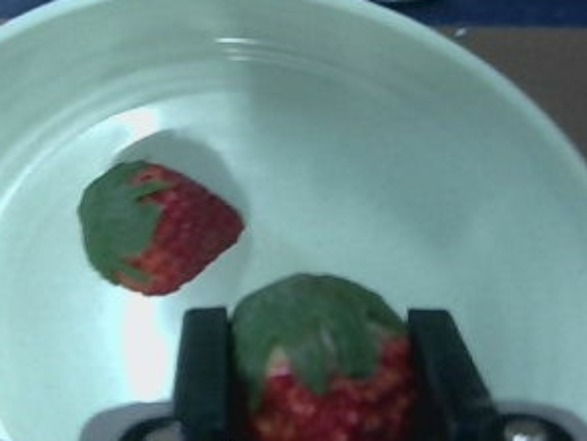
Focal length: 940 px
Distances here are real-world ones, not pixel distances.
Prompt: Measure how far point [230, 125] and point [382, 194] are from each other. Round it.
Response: ~0.04 m

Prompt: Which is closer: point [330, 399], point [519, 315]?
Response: Point [330, 399] is closer to the camera.

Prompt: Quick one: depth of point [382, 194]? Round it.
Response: 0.23 m from the camera.

